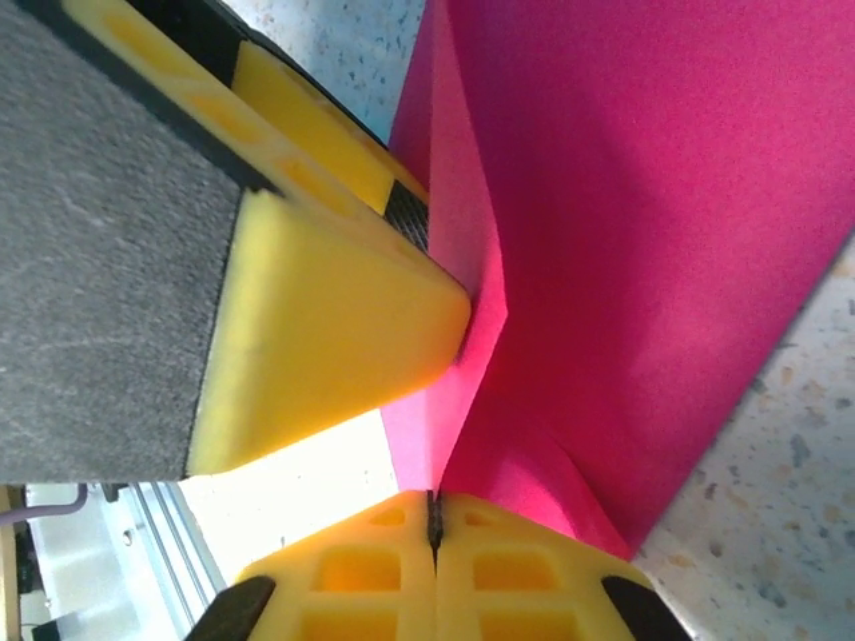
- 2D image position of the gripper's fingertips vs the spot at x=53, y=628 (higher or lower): higher
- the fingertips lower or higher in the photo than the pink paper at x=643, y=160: lower
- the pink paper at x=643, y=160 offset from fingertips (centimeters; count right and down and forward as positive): +3, -6, +2
